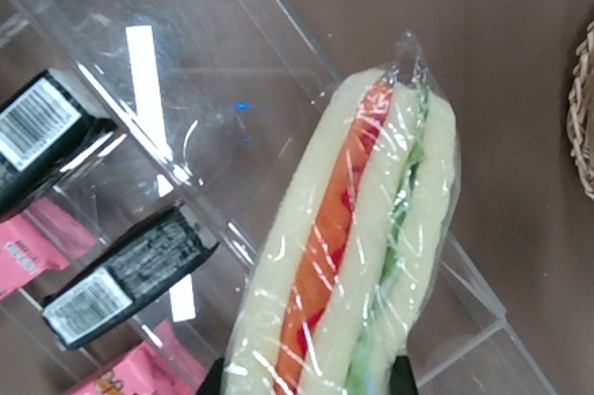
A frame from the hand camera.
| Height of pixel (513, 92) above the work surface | 0.0 inches |
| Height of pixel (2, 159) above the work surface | 5.6 inches |
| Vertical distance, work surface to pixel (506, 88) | 0.0 inches |
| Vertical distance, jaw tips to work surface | 8.5 inches |
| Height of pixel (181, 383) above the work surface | 2.3 inches |
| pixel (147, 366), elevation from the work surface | 2.5 inches |
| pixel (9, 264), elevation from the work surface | 2.6 inches |
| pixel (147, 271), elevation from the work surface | 5.6 inches |
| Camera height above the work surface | 14.0 inches |
